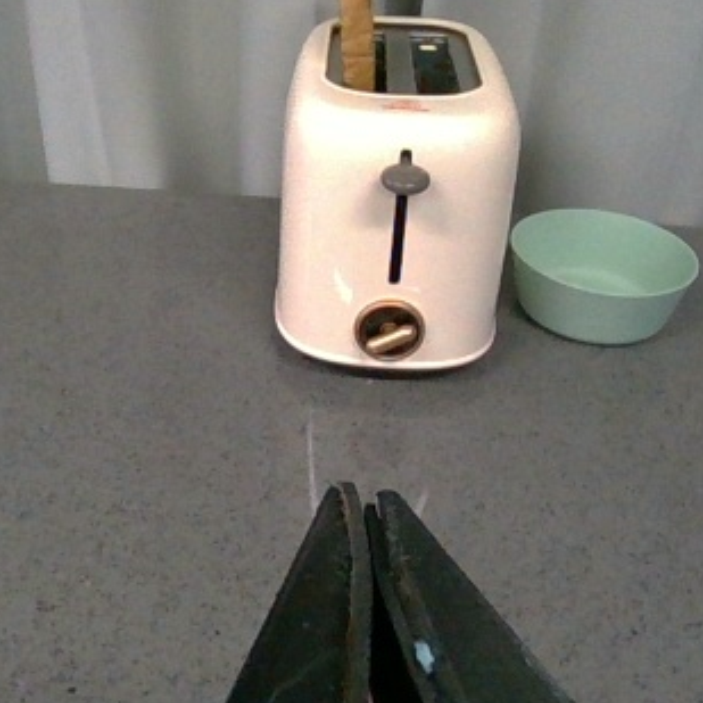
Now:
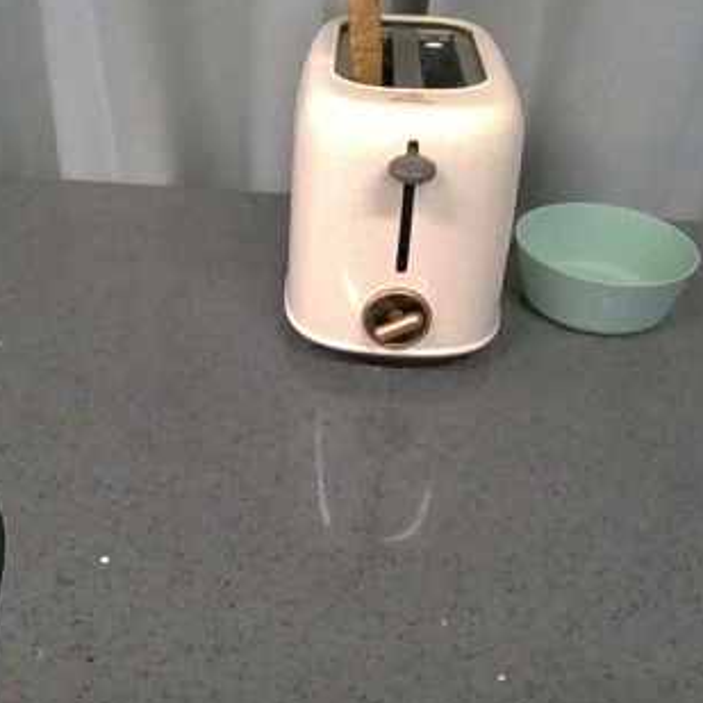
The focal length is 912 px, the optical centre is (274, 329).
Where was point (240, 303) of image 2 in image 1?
[229, 312]
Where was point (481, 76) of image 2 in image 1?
[476, 81]
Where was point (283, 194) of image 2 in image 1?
[275, 200]
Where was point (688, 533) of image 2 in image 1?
[688, 554]
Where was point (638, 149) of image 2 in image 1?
[635, 152]
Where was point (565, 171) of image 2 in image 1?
[562, 175]
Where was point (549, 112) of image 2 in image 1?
[546, 114]
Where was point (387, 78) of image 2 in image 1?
[380, 82]
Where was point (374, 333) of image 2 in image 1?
[366, 345]
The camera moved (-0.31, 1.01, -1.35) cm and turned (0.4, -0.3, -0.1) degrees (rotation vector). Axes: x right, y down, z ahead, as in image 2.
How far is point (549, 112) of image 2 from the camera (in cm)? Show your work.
Same point in image 1: (546, 114)
Lens distortion: small
Corrected for the turn = (546, 114) rotated by (-0.4, 0.3, 0.1) degrees = (551, 121)
Shift in y = 121 − 112 = 9 px, too small to triangulate
Depth by eye ≈ 72.2 cm
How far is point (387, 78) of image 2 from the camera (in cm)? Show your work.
Same point in image 1: (380, 82)
Lens distortion: small
Corrected for the turn = (380, 82) rotated by (-0.4, 0.3, 0.1) degrees = (385, 89)
Shift in y = 89 − 78 = 11 px
Pixels from centre = 89 − 329 = -240 px
Depth = (focal length × move down − pixels from centre × move ahead) ÷ shift = (912 × 1.01 − (-240) × (-1.35)) ÷ 11 = (921.12 − 324) ÷ 11 = 597.12 ÷ 11 = 54.3 cm
